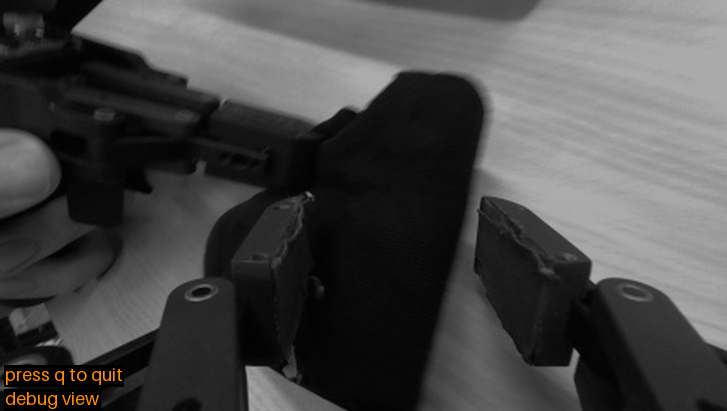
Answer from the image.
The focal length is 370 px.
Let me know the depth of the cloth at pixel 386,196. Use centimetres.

11.8 centimetres

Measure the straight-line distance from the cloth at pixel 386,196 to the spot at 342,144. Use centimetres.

2.6 centimetres

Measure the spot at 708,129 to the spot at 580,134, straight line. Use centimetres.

3.4 centimetres

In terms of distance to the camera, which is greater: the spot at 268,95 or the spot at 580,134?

The spot at 268,95

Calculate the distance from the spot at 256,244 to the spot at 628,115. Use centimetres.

12.5 centimetres

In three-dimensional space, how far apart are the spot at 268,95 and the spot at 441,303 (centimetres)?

14.7 centimetres

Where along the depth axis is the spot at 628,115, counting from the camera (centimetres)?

12.3 centimetres

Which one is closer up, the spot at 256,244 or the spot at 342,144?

The spot at 256,244

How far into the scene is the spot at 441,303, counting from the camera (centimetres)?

10.1 centimetres

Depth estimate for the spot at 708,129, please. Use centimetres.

11.2 centimetres

